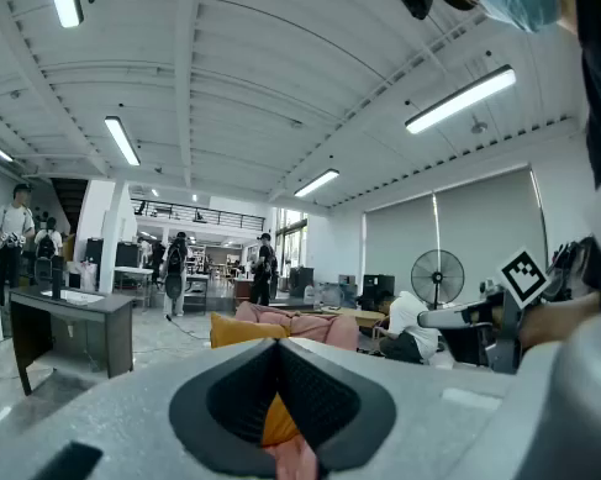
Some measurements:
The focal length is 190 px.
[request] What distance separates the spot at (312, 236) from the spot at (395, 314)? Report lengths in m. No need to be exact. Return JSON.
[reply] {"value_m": 4.4}
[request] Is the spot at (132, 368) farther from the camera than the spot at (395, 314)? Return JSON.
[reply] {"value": false}
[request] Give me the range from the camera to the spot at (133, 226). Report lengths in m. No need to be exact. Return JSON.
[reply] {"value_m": 3.7}
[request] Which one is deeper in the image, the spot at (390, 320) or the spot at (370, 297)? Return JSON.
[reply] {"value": "spot at (370, 297)"}
